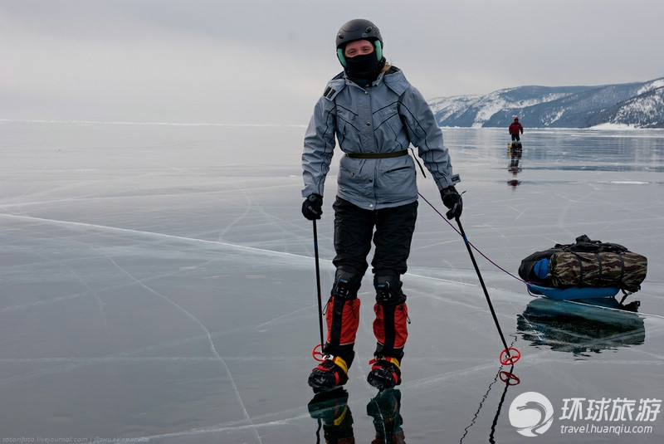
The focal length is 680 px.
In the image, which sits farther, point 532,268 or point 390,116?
point 532,268

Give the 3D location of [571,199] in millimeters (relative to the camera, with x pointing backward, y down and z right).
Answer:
(-12219, -401, 4280)

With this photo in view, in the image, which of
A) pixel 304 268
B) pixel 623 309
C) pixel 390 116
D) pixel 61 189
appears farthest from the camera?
pixel 61 189

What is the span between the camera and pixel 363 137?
13.0 feet

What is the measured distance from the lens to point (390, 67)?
400cm

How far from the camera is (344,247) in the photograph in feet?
13.3

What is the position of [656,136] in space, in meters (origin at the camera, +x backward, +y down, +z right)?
(-67.38, -8.43, 31.95)

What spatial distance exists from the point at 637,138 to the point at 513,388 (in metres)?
62.8

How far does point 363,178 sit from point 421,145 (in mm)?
418

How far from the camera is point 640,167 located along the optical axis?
21.0 metres

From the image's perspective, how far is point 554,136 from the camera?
7081 centimetres

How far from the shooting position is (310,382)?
3.73 meters

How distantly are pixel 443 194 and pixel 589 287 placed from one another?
2.30 meters

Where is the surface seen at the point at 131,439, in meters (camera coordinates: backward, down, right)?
(-3.08, 0.98, -0.90)

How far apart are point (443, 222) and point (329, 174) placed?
9497 millimetres

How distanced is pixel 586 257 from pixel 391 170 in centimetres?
268

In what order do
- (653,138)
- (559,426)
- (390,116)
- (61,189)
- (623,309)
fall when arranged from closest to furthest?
(559,426), (390,116), (623,309), (61,189), (653,138)

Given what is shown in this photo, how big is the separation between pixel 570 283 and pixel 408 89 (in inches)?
104

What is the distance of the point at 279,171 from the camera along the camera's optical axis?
19656mm

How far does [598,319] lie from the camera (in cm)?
514

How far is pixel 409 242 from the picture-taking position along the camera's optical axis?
13.6 ft

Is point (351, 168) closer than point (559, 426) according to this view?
No

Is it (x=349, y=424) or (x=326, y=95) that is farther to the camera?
(x=326, y=95)
